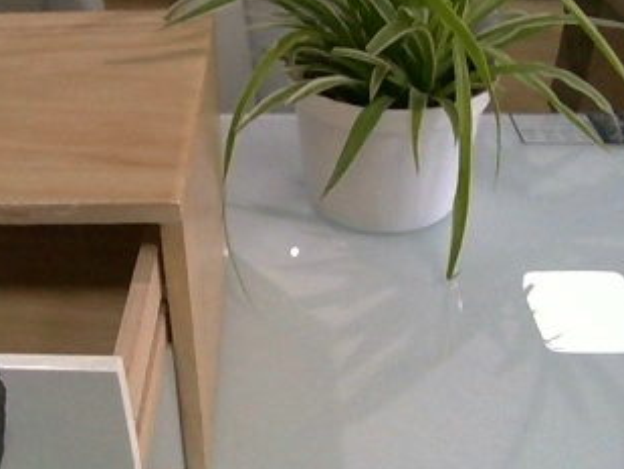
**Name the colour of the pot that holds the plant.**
The pot is white.

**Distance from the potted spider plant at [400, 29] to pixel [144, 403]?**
0.342 meters.

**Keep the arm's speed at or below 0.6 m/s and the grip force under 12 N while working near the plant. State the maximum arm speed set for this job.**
The maximum arm speed is 0.6 m/s.

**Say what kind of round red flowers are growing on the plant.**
The plant has no red flowers in view, only long, narrow green leaves with pale stripes.

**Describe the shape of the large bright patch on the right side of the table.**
A rounded rectangle

